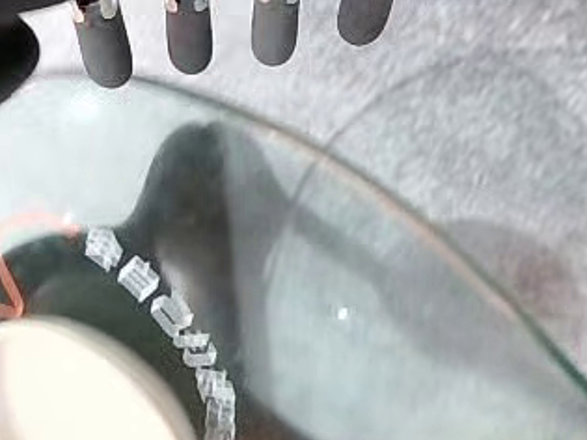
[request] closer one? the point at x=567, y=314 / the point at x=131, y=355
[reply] The point at x=131, y=355
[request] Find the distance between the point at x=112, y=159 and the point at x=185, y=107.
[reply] ~60 mm
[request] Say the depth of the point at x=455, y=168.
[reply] ~682 mm
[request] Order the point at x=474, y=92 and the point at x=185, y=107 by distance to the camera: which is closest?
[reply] The point at x=185, y=107
